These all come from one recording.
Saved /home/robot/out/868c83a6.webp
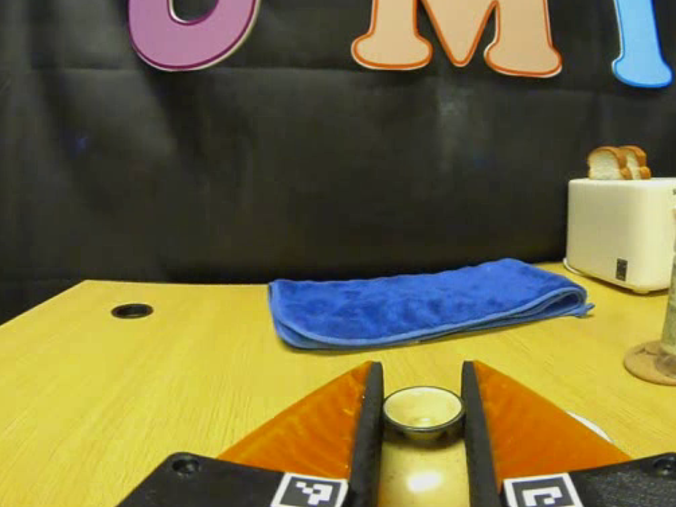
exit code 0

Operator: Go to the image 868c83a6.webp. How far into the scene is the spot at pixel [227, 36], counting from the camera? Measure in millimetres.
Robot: Maybe 526 millimeters.
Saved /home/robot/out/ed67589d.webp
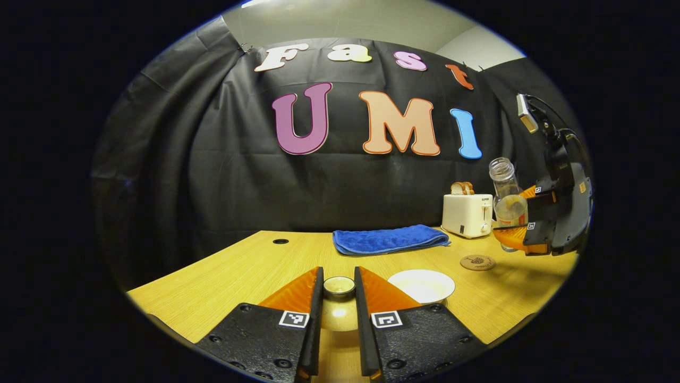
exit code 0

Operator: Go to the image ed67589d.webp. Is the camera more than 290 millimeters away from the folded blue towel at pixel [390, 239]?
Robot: yep
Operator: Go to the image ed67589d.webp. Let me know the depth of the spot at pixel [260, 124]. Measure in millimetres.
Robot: The spot at pixel [260, 124] sits about 628 millimeters away.
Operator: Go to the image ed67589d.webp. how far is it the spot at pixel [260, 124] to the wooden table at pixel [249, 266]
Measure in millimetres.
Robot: I get 634 millimeters.
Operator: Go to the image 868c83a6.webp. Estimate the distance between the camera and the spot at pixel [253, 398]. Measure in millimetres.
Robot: That's 311 millimeters.
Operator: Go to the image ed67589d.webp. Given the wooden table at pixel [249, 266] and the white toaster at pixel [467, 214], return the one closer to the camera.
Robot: Pretty sure it's the wooden table.
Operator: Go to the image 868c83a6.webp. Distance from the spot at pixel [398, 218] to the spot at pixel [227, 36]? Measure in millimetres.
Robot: Estimated: 391 millimeters.
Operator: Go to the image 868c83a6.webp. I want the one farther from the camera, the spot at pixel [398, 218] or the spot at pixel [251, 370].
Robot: The spot at pixel [398, 218] is deeper.
